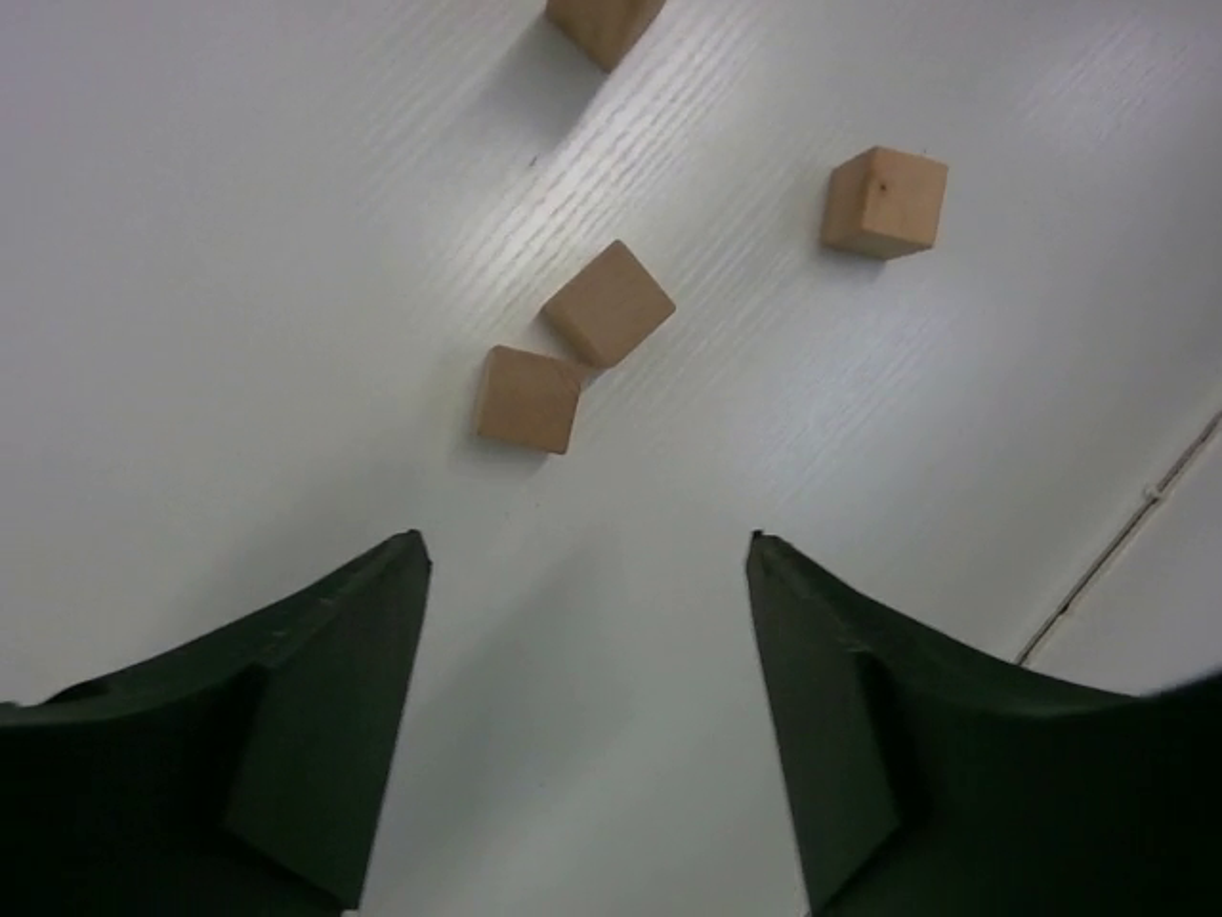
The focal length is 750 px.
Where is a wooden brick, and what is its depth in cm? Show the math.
Pixel: (527, 390)
Edges: (479, 387), (575, 411)
Size in the image = √((575 - 479)² + (411 - 387)²) = 99 px
Physical size ≈ 3.1 cm
Distance from the camera = focal length · physical size / size in the image = 750 · 3.1 / 99 = 23.5 cm
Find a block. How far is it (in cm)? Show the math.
Pixel: (884, 195)
Edges: (829, 193), (938, 213)
Size in the image = √((938 - 829)² + (213 - 193)²) = 111 px
Physical size ≈ 3.9 cm
Distance from the camera = focal length · physical size / size in the image = 750 · 3.9 / 111 = 26.4 cm
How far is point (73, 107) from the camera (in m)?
0.228
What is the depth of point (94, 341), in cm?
23.6
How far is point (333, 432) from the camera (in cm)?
25.3
